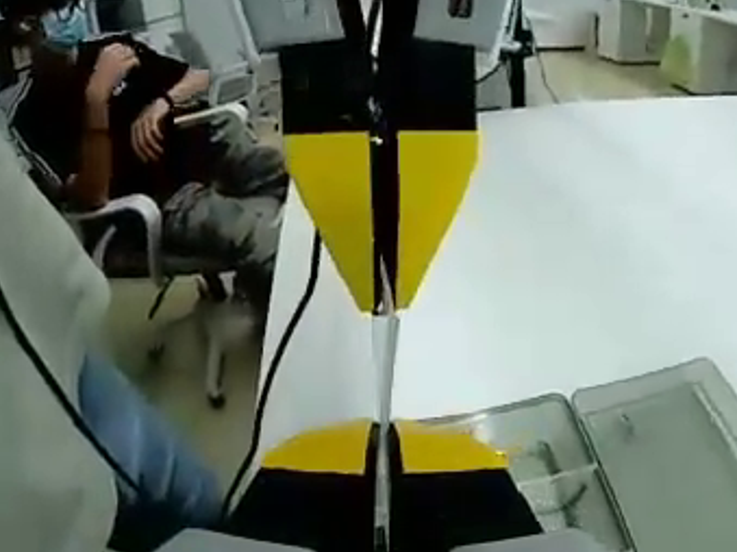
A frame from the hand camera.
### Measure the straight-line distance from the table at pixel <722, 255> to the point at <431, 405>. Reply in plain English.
I'd say 34 cm.

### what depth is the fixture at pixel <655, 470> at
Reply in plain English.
It's roughly 22 cm from the lens.

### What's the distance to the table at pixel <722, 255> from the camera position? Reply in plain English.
Around 37 cm.

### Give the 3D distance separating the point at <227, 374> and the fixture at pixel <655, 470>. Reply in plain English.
Around 129 cm, point to point.

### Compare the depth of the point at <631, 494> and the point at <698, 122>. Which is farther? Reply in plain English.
I'd go with the point at <698, 122>.

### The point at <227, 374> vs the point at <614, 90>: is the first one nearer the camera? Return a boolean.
true

